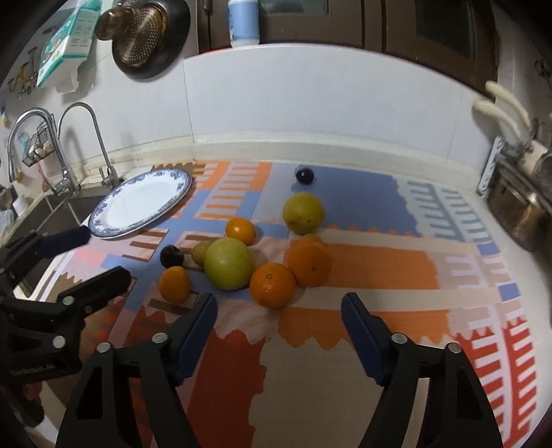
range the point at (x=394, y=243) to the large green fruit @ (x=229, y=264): 201mm.
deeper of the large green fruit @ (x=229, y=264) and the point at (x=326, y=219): The point at (x=326, y=219).
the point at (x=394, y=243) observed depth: 244mm.
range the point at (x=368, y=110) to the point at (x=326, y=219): 255mm.
